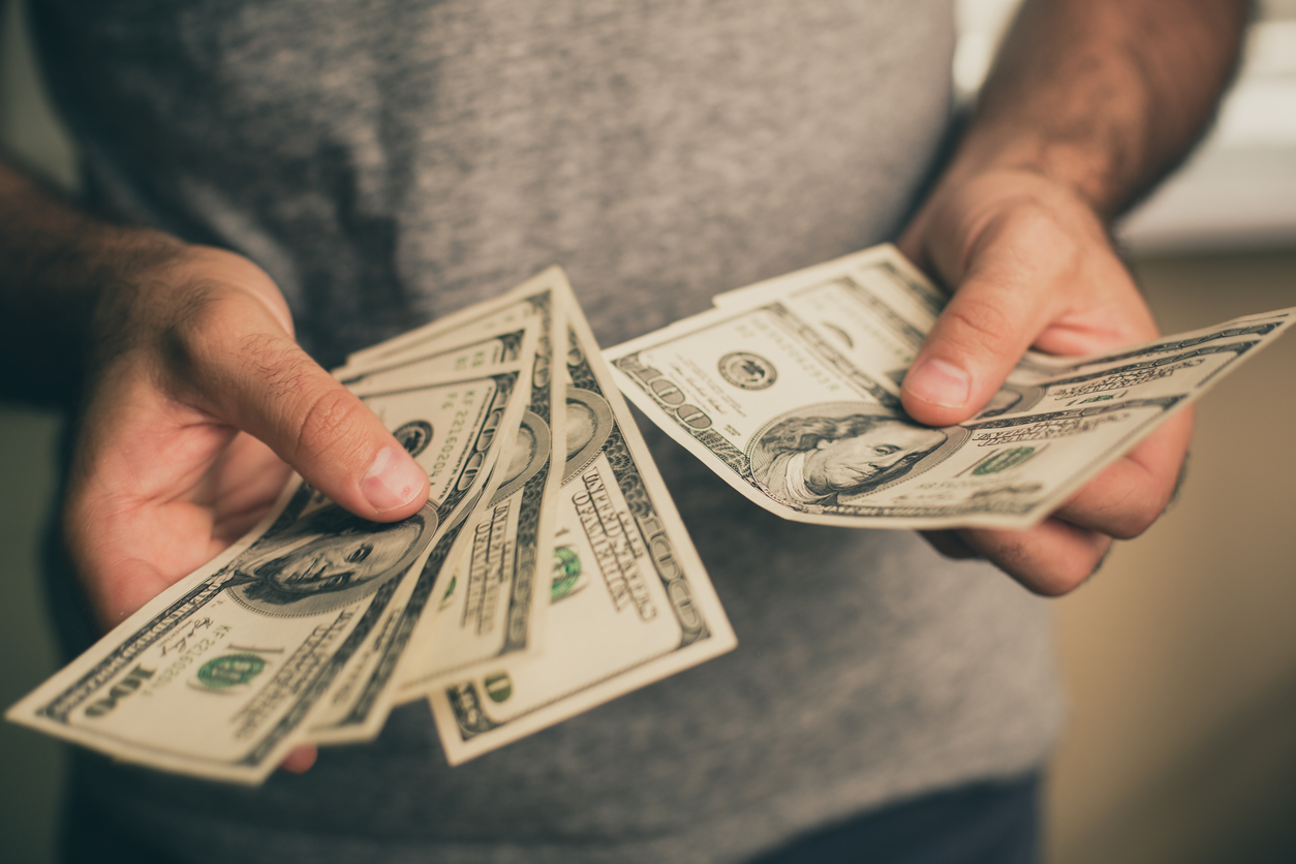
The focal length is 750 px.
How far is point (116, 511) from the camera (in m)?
0.183
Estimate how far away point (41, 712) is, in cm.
16.3
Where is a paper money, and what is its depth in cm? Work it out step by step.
Location: (596, 583)
Edge pixels: (554, 723), (573, 300)
Size in pixels = √((573 - 554)² + (723 - 300)²) = 423 px
Actual size ≈ 10.5 cm
Distance from the camera = focal length · actual size / size in pixels = 750 · 10.5 / 423 = 18.6 cm
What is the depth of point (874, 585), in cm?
27.0
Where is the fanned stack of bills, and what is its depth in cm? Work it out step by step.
Location: (432, 584)
Edge pixels: (74, 740), (649, 460)
Size in pixels = √((649 - 74)² + (740 - 460)²) = 640 px
Actual size ≈ 15.7 cm
Distance from the camera = focal length · actual size / size in pixels = 750 · 15.7 / 640 = 18.4 cm
